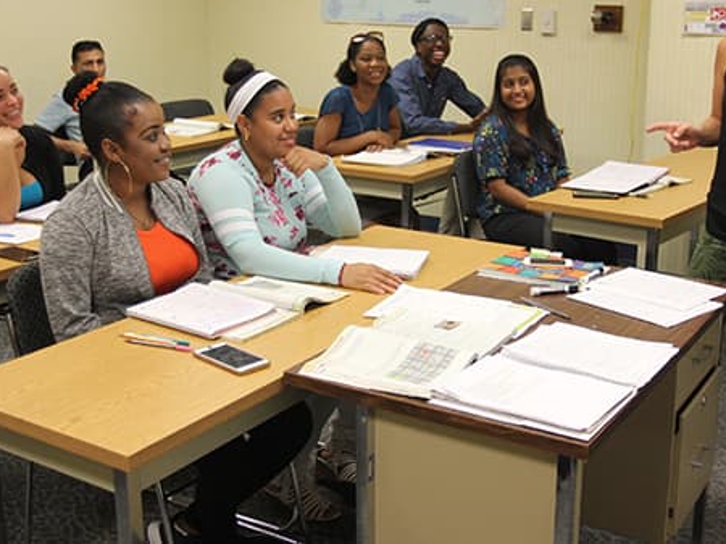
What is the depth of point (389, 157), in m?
4.12
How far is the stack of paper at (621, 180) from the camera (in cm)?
350.6
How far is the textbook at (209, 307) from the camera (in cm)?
207.6
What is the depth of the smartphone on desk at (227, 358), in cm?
183.0
